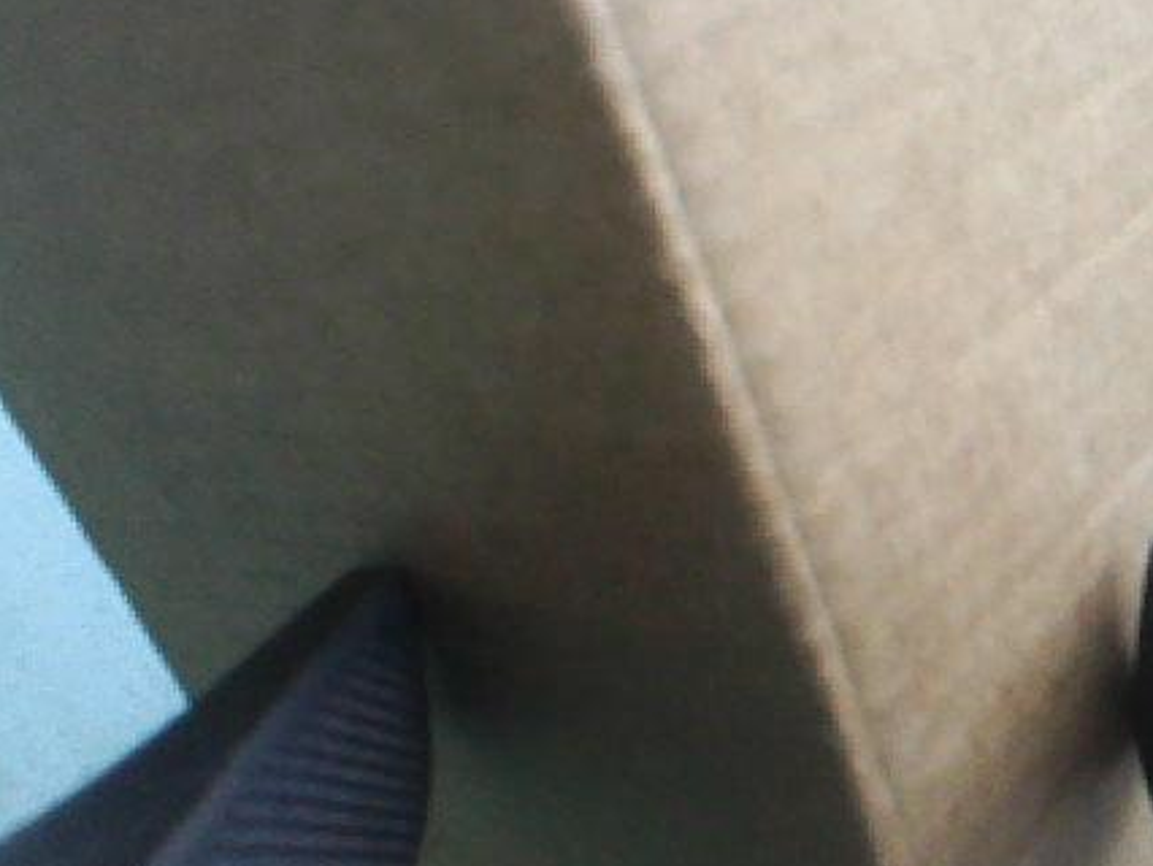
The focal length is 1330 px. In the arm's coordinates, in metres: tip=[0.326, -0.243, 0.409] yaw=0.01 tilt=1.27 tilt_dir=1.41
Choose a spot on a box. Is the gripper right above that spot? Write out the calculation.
Box: pixel (859, 255)
Spot straight below the gripper: (780, 650)
Error right in the image ≈ -0.014 m (as if seen from straight overhead; perspective puts the point's pixel right of the landing spot)
Error up in the image ≈ 0.005 m
Image right, in the arm's axes = (cos(yaw), sin(yaw)) = (cos(0.01), sin(0.01)) = (1.000, 0.010)
Image up, in the arm's axes = (-sin(yaw), cos(yaw)) = (-0.010, 1.000)
Move = error right × image right + error up × image up = -0.014 × (1.000, 0.010) + 0.005 × (-0.010, 1.000) = (-0.014, 0.005) m
Goal = tip + move = (0.326, -0.243) + (-0.014, 0.005) = (0.312, -0.238) m
Distance to move = √((-0.014)² + 0.005²) = 0.015 m
Lined up (within 0.02 m)? 0.015 < 0.02, so yes
